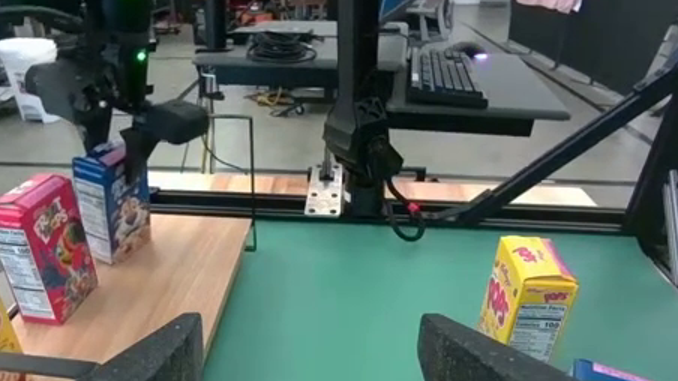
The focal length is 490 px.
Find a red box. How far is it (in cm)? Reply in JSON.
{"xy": [32, 219], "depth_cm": 40.7}
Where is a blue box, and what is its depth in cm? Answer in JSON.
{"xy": [111, 198], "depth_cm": 50.7}
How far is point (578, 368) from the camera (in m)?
0.297
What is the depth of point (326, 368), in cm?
46.0
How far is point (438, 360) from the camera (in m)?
0.096
